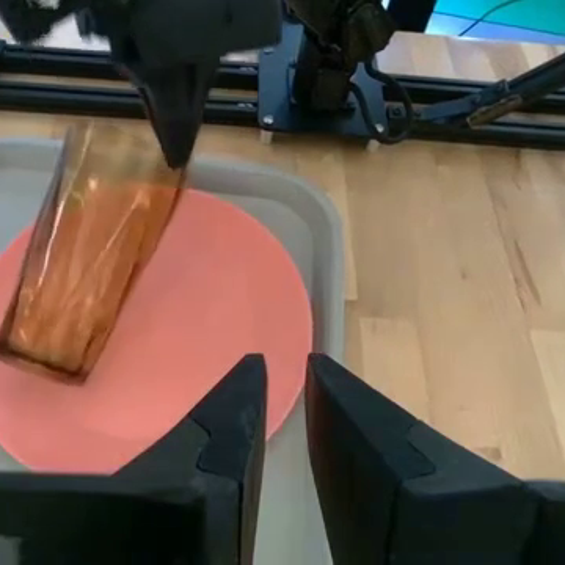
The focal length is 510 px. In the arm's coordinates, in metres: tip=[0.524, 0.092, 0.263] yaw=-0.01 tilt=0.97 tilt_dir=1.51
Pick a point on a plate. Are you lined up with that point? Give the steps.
Plate: pixel (218, 298)
Spot straight below the gripper: (225, 554)
Gap right in the picture ≈ -0.008 m
Gap up in the picture ≈ 0.177 m
Picture right, in the arm's axes = (cos(yaw), sin(yaw)) = (cos(-0.01), sin(-0.01)) = (1.000, -0.010)
Picture up, in the arm's axes = (-sin(yaw), cos(yaw)) = (0.010, 1.000)
Move = gap right × picture right + gap up × picture up = -0.008 × (1.000, -0.010) + 0.177 × (0.010, 1.000) = (-0.006, 0.177) m
Goal = tip + move = (0.524, 0.092) + (-0.006, 0.177) = (0.518, 0.269) m
Length of the move = √((-0.006)² + 0.177²) = 0.177 m
Lined up (within 0.02 m)? 0.177 ≥ 0.02, so no
